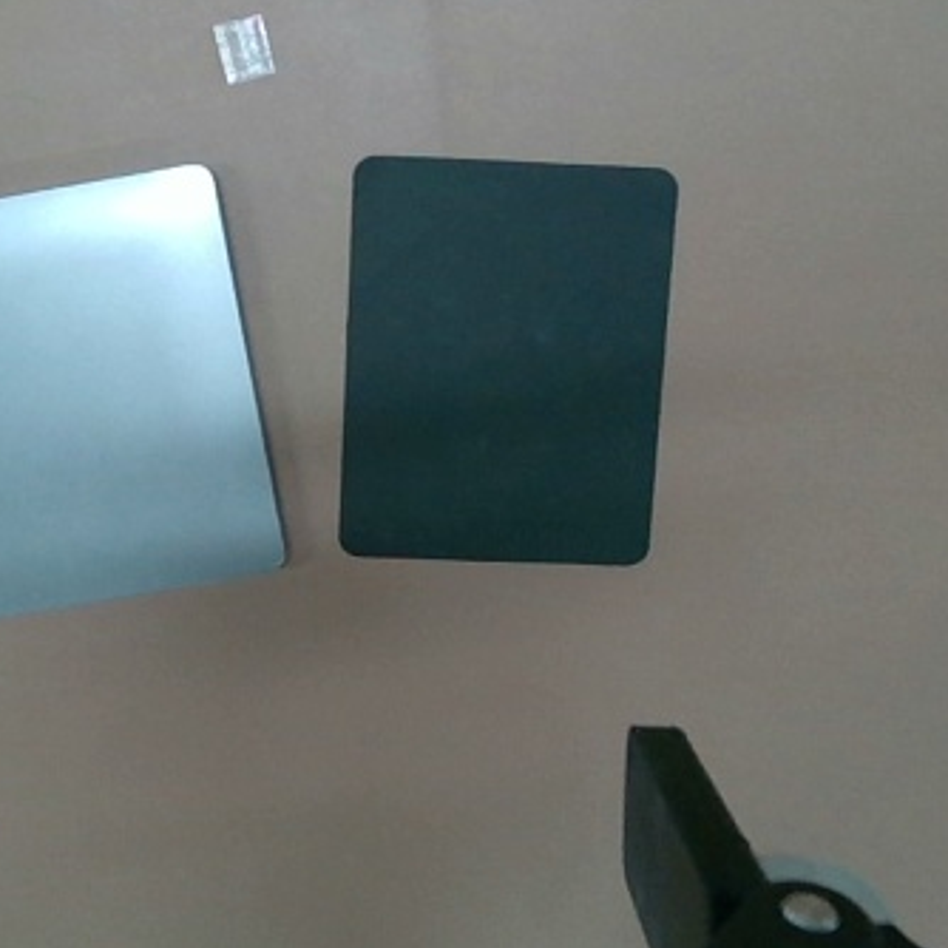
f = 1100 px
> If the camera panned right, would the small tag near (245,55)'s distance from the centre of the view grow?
yes
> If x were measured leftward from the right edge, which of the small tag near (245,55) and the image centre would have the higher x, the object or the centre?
the object
